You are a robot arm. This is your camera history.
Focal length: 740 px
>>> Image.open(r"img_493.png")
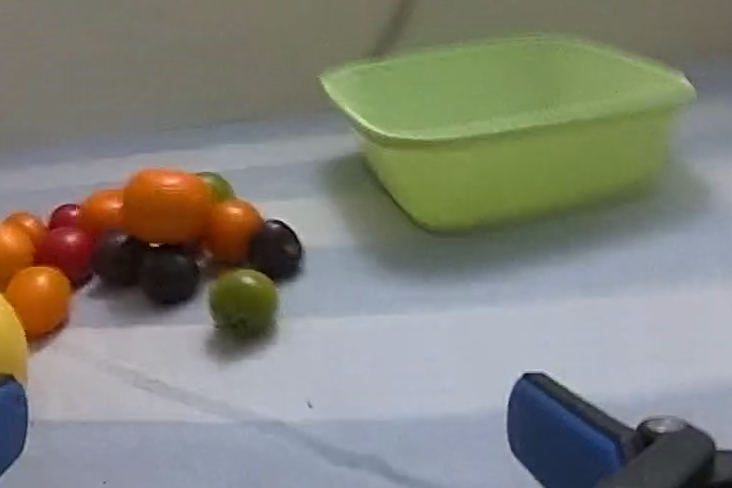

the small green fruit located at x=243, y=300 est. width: 2.6 cm
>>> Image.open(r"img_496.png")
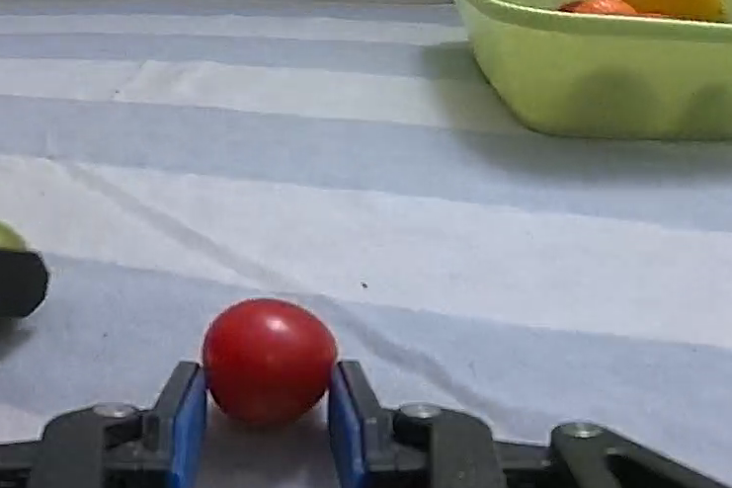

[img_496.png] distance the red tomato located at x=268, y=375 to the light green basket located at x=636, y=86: 20.1 cm
